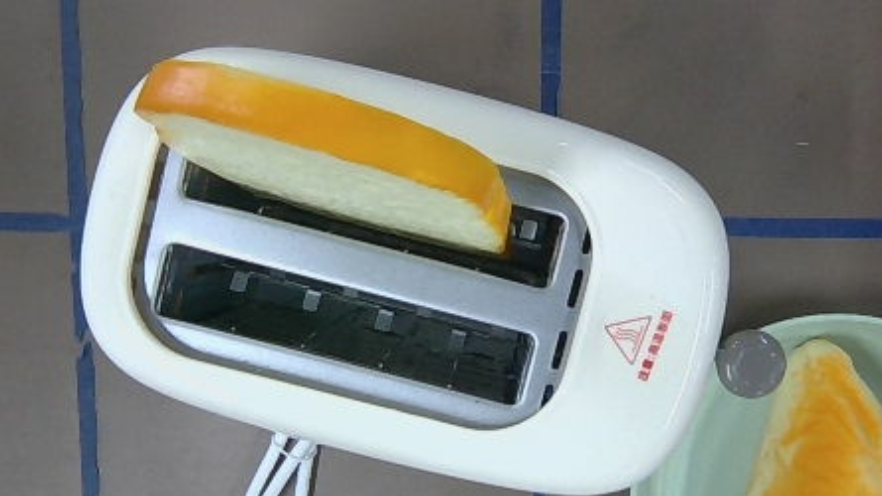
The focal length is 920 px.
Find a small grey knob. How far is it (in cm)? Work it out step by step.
Location: (750, 358)
Edges: (716, 364), (785, 364)
Apparent size = 785 - 716 = 69 px
Actual size ≈ 2.4 cm
Distance = focal length · actual size / apparent size = 920 · 2.4 / 69 = 32.0 cm
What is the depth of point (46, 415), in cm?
49.8
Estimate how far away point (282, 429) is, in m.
0.32
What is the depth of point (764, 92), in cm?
46.0
